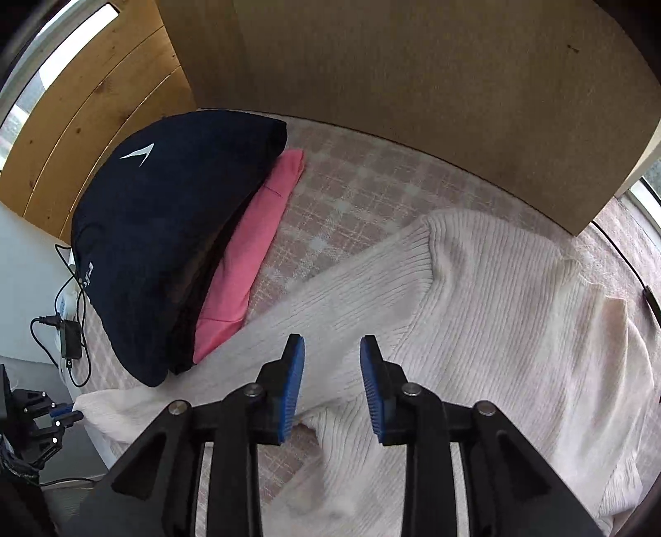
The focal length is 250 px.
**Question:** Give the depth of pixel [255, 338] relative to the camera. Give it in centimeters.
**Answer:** 18.2 cm

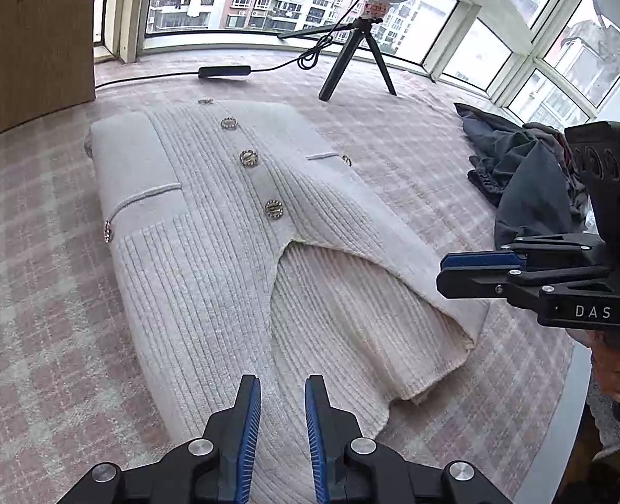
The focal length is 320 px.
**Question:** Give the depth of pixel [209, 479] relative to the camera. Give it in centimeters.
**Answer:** 5.9 cm

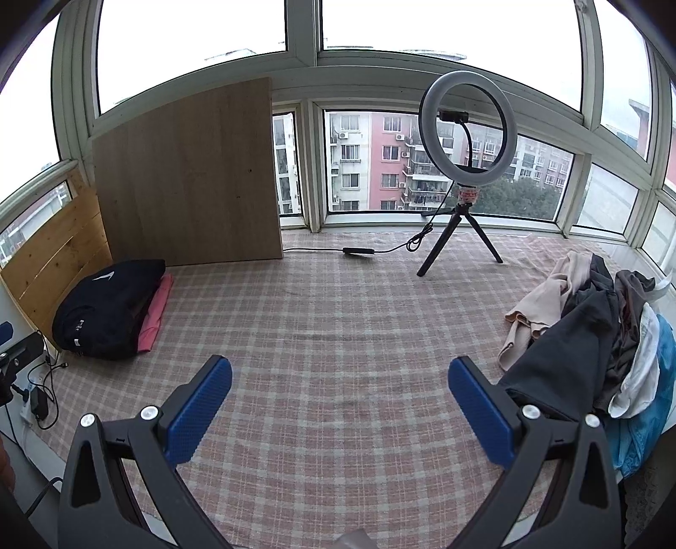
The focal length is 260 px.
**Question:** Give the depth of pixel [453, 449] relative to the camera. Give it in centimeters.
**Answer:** 25.6 cm

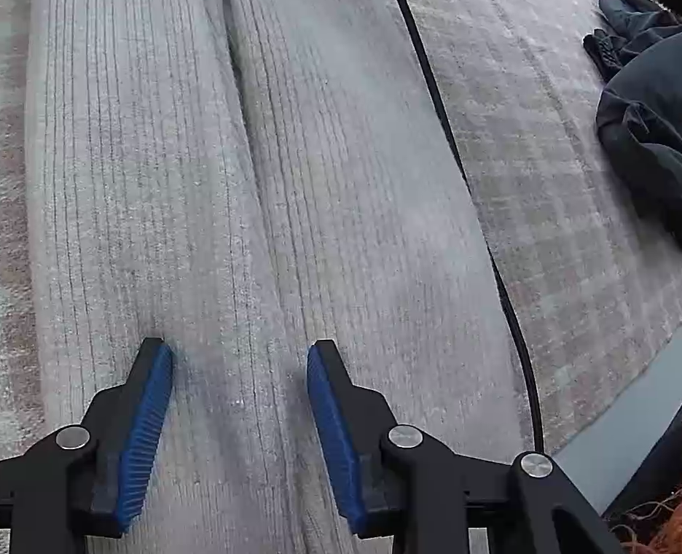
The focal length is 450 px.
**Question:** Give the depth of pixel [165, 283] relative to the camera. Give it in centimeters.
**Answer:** 12.0 cm

